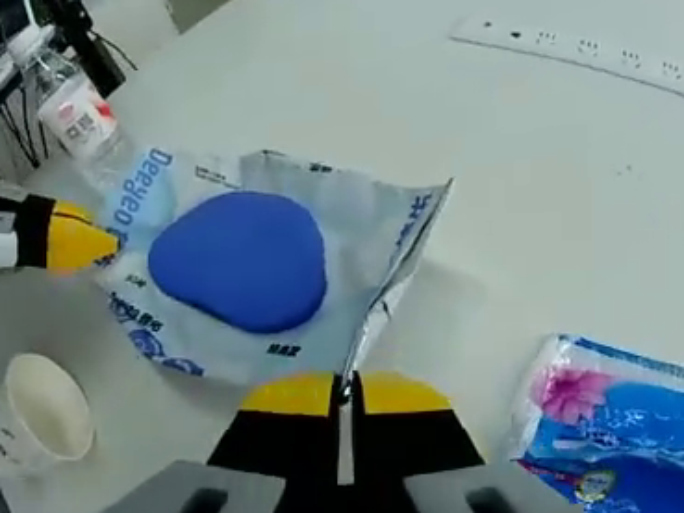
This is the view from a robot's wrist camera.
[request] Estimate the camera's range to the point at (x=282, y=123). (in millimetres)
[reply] about 307 millimetres
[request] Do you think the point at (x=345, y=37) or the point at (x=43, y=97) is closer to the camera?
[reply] the point at (x=43, y=97)
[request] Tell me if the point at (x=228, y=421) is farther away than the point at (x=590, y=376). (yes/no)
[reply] yes
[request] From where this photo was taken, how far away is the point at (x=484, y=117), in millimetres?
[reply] about 251 millimetres
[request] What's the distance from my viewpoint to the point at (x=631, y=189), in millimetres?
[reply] about 188 millimetres
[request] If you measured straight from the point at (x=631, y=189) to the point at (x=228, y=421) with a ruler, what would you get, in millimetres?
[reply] about 263 millimetres
